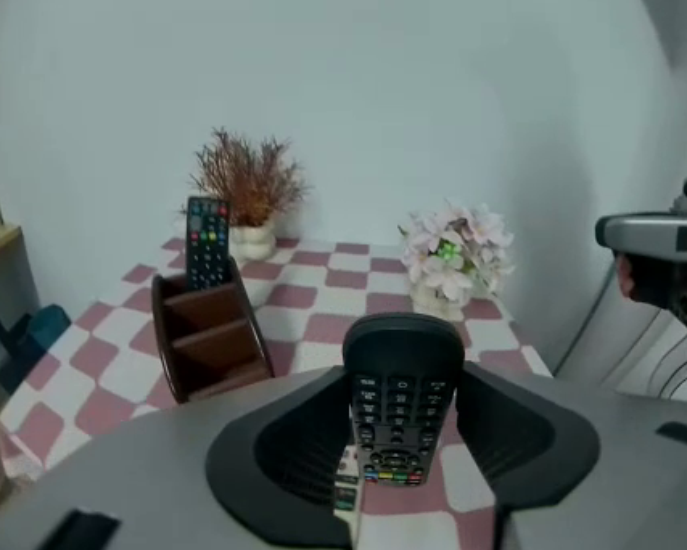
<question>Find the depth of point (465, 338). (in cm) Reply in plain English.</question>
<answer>Point (465, 338) appears at a camera distance of 36 centimetres.</answer>
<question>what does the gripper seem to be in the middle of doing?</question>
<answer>putting remotes into the holder</answer>
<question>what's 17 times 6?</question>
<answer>17 times 6 is 102.</answer>
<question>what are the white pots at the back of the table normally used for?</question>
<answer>holding plants or flowers</answer>
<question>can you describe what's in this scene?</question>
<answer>a gripper is holding a black remote over a table with a pink and white checkered cover. there's a brown holder on the left with another remote standing in it. two white pots, one with reddish-brown sprigs and one with pale pink flowers, sit toward the back near a plain wall.</answer>
